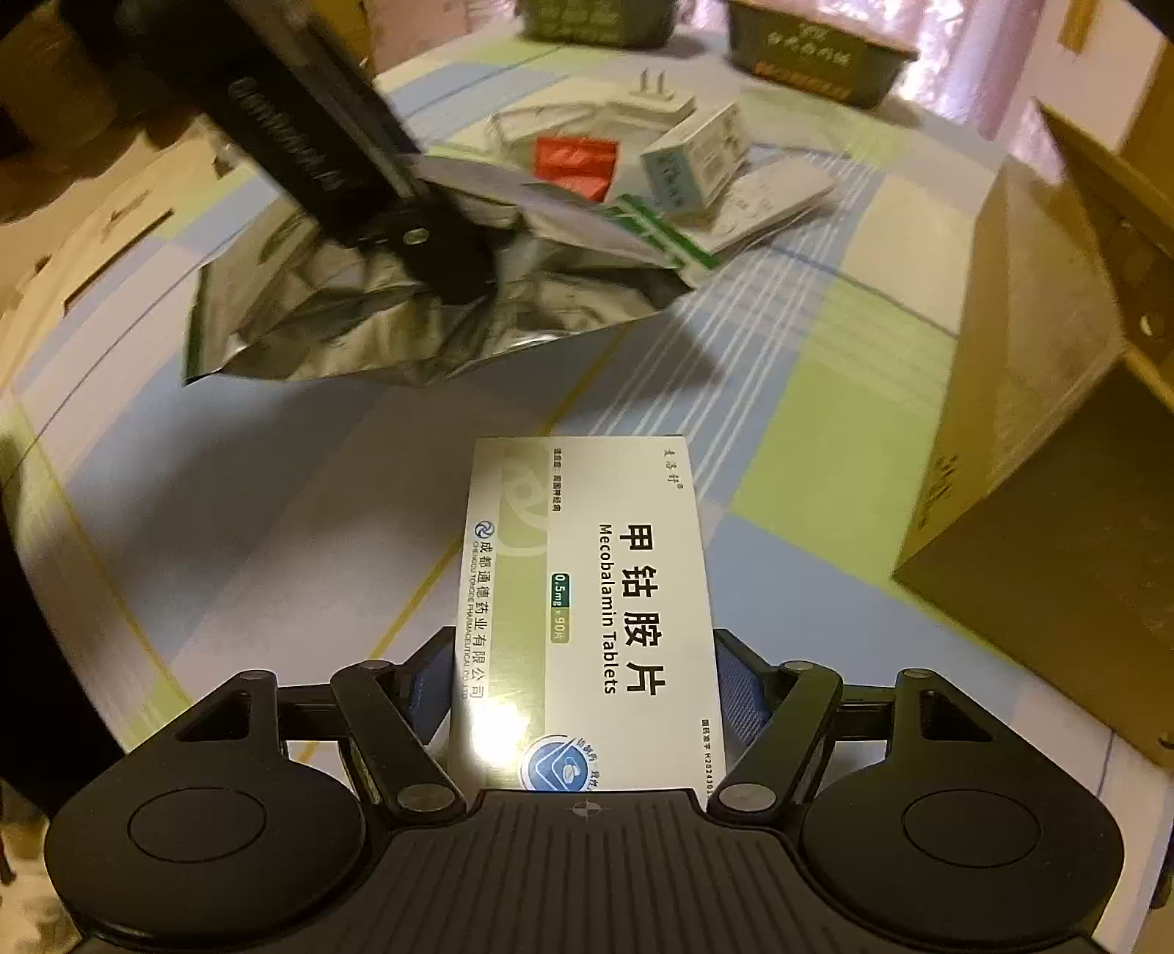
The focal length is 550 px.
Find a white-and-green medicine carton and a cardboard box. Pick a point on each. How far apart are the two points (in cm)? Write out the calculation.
White-and-green medicine carton: at (585, 630), depth: about 12.9 cm
Cardboard box: at (1041, 531), depth: about 11.0 cm
Gap in the image plane: about 12.5 cm
Depth gap = 12.9 - 11.0 = 1.9 cm
Straight-line distance = sqrt(gap in the image plane^2 + depth gap^2) = sqrt(12.5^2 + 1.9^2) = 12.6 cm
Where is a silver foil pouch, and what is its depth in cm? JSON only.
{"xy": [291, 306], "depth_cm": 12.3}
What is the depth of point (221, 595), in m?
0.18
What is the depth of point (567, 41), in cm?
43.4
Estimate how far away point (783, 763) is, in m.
0.07
